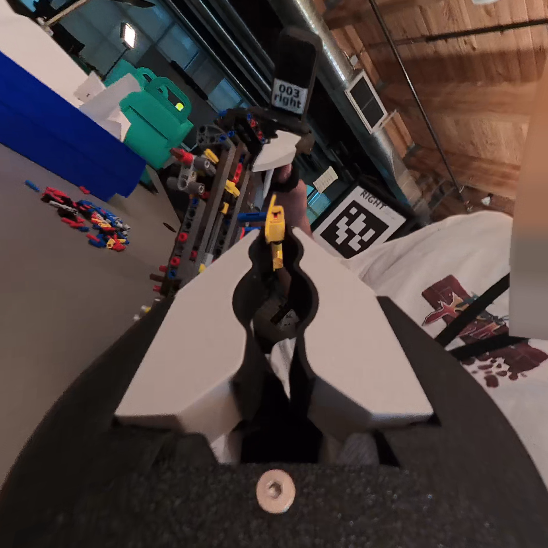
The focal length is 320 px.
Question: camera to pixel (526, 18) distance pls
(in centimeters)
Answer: Roughly 248.4 cm from the viewpoint.

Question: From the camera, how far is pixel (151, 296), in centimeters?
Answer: Its depth is about 39.5 cm.

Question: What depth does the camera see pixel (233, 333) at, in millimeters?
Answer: Pixel (233, 333) sits about 83 mm away.

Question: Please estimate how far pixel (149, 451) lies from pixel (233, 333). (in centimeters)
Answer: Straight line: 3.2 cm.

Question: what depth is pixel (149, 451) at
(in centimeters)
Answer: It's roughly 5.9 cm from the lens.

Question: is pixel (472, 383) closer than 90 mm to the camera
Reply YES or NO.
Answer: YES

